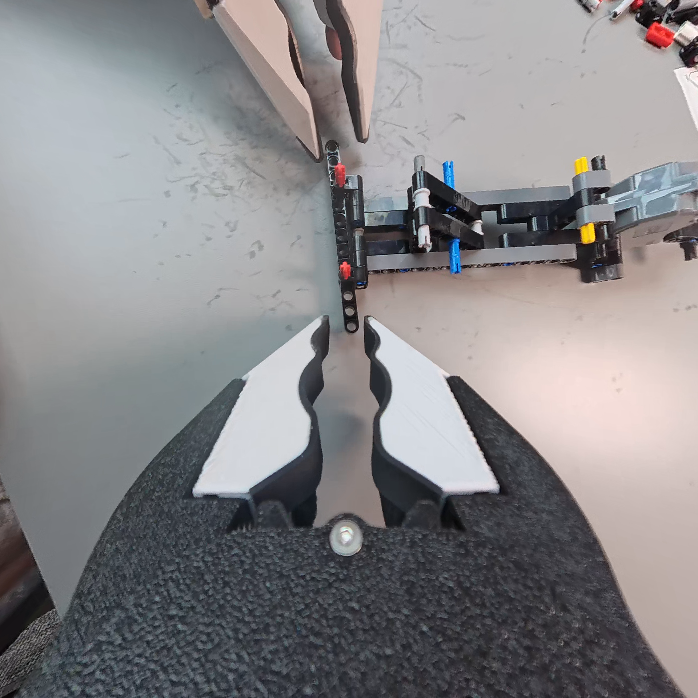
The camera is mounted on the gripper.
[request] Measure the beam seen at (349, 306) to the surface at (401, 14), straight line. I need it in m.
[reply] 0.184 m
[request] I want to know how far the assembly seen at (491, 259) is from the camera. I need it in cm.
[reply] 15.4 cm
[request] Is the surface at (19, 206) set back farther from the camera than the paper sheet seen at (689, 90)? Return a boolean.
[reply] False
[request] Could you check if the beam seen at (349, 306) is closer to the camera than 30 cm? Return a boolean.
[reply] True
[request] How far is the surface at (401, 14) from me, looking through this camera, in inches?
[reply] 7.0 in
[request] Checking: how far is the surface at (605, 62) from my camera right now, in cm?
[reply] 19.0 cm
